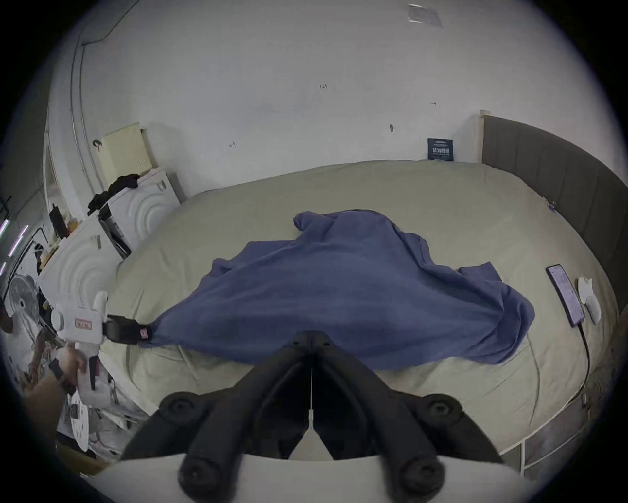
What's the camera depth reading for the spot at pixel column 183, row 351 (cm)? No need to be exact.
25
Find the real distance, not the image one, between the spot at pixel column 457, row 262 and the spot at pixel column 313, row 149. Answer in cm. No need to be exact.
97
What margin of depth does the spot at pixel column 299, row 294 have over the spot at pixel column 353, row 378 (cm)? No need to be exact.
21
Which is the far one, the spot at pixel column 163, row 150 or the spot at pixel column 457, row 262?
spot at pixel column 163, row 150
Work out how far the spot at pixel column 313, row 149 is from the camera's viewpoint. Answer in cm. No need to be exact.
98
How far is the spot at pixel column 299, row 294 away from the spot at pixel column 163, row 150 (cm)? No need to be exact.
168
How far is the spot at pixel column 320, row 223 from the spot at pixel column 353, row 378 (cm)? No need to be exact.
37
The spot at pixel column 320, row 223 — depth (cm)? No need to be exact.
41
